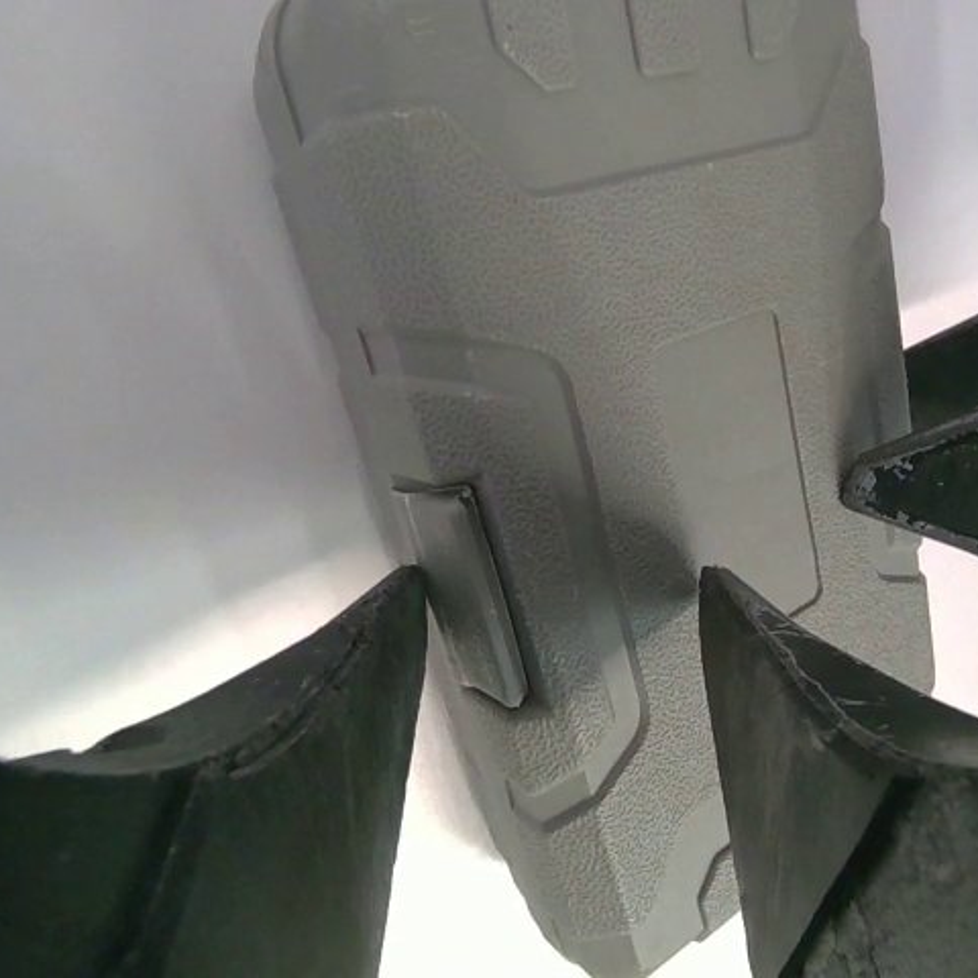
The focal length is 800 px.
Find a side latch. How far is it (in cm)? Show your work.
Pixel: (463, 591)
Edges: (432, 485), (505, 705)
Size in pixels = √((505 − 432)² + (705 − 485)²) = 232 px
Physical size ≈ 4.1 cm
Distance = focal length × physical size ÷ size in pixels = 800 × 4.1 ÷ 232 = 14.1 cm
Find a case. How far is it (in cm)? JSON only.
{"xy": [589, 306], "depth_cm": 13.0}
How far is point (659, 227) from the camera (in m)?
0.14
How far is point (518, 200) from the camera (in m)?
0.12
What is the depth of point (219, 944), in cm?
6.7
